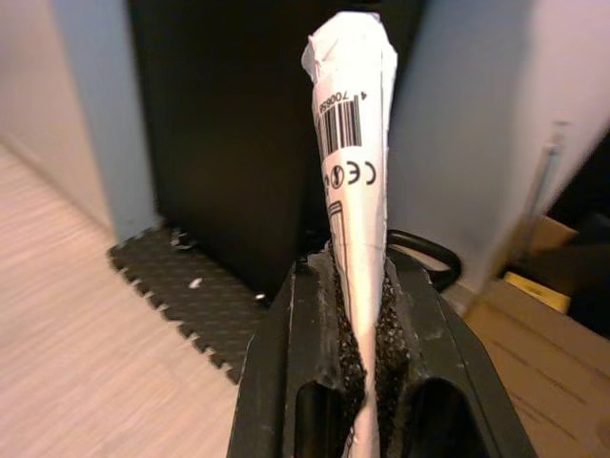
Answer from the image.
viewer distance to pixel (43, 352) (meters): 0.840
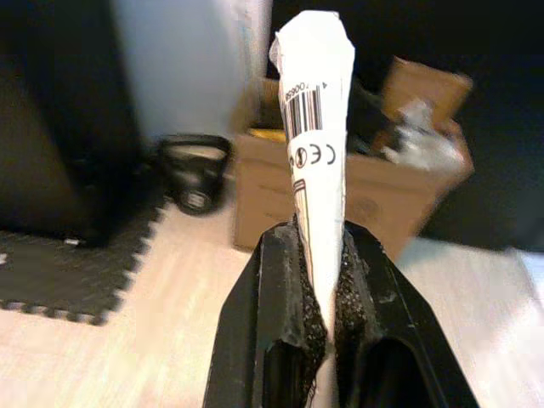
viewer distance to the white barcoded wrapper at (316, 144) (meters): 0.080
